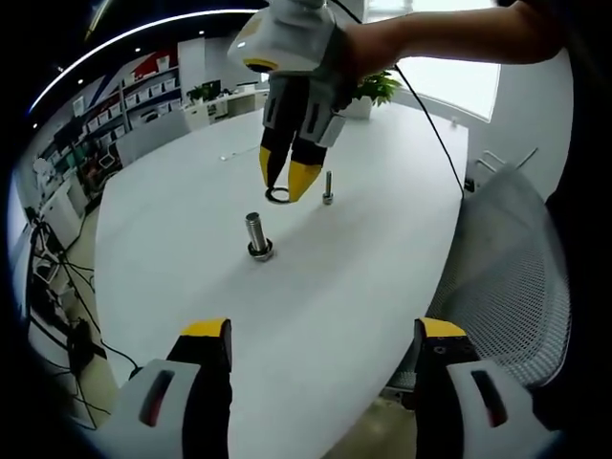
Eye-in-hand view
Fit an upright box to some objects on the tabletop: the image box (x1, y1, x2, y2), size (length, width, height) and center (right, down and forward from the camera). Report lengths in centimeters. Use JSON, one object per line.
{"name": "silver metal bolt", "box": [246, 212, 273, 261], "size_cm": [3.0, 1.9, 6.7], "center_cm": [-6.2, 1.4, 25.1]}

